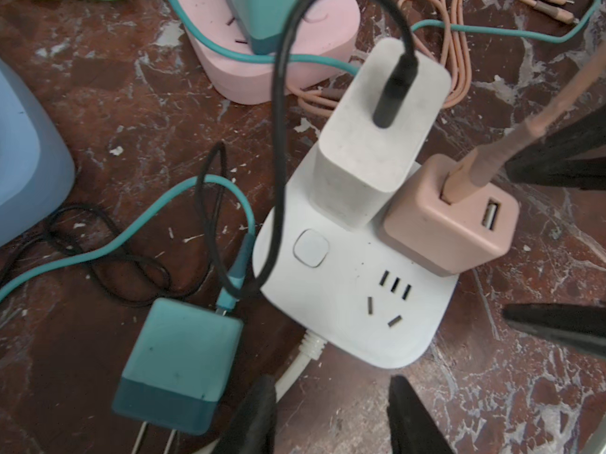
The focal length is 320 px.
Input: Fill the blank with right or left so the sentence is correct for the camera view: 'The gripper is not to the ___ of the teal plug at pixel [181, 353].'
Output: left
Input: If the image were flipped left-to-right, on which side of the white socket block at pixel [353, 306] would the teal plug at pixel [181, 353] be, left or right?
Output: right
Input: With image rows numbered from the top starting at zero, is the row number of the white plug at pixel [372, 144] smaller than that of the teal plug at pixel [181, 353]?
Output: yes
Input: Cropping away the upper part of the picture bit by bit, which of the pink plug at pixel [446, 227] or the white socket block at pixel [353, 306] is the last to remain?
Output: the white socket block
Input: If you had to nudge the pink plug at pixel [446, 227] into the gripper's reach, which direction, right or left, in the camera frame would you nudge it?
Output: left
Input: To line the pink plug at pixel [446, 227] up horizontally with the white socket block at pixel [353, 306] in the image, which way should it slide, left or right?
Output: left
